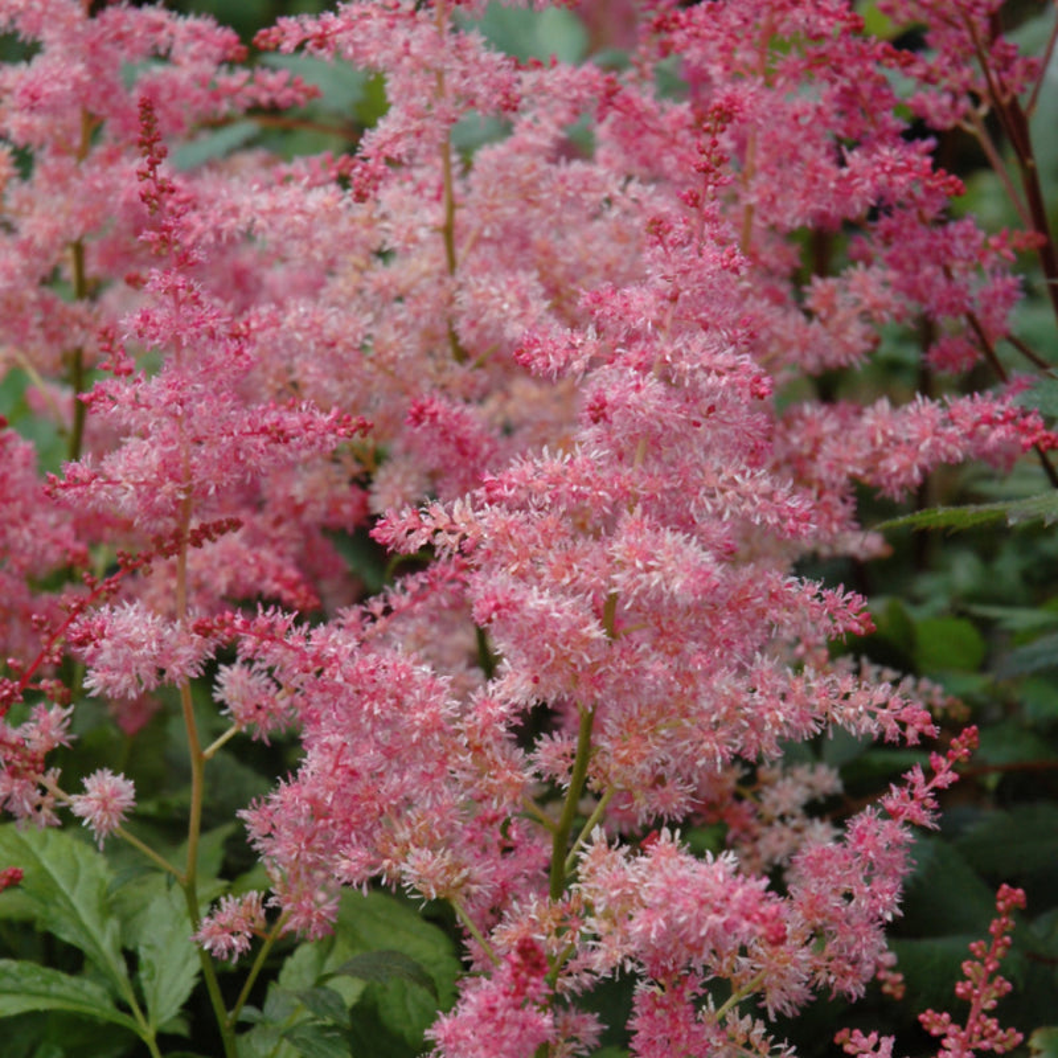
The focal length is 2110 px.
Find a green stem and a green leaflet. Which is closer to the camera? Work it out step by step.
Green stem: pixel (77, 356), depth: about 82.2 cm
Green leaflet: pixel (160, 946), depth: about 70.5 cm
Compare the depths: 70.5 < 82.2
Answer: green leaflet
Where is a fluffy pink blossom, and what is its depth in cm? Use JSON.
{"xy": [103, 803], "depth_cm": 61.5}
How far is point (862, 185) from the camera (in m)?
0.719
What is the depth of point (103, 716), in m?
0.865
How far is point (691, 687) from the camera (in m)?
0.591
